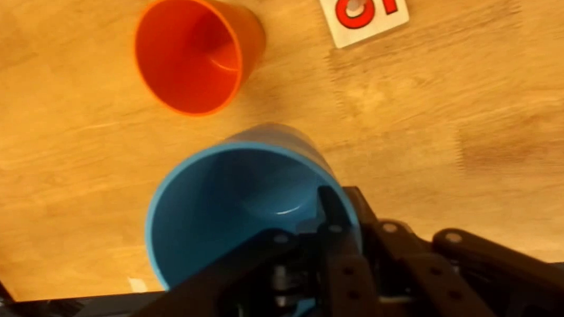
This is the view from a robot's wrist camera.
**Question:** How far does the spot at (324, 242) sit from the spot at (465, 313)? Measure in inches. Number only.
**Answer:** 1.8

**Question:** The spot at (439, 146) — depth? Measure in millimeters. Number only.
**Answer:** 318

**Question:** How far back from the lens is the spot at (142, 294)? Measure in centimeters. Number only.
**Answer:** 51.2

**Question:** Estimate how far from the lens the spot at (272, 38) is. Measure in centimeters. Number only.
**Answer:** 31.7

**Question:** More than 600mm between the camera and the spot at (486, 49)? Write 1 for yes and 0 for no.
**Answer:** 0

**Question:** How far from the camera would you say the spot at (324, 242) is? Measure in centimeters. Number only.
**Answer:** 11.8

